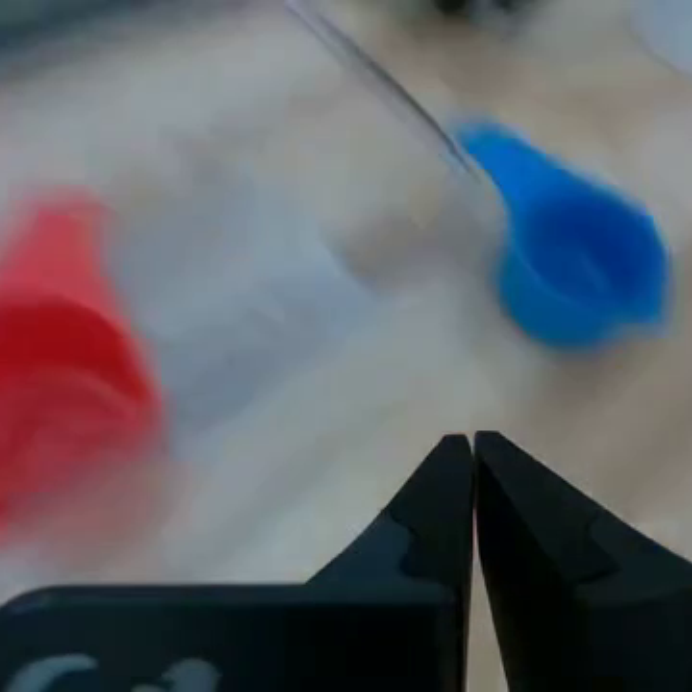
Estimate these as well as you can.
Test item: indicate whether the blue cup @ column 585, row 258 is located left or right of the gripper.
right
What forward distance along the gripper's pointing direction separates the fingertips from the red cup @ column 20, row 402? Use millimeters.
131 mm
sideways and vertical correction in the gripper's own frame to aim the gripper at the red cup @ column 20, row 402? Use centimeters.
left: 17.0 cm / down: 4.9 cm
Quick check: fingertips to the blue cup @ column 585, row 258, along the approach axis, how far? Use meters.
0.245 m
